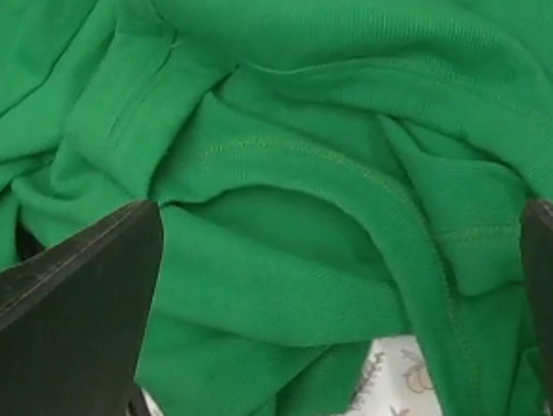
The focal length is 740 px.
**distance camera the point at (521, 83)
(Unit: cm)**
25.7 centimetres

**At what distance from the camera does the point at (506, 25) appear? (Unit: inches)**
10.5 inches

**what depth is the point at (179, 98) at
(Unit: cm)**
30.0 centimetres

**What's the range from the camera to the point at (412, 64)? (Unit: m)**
0.265 metres

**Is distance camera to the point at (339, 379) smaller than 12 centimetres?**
nope

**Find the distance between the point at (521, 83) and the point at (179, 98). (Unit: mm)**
134 millimetres

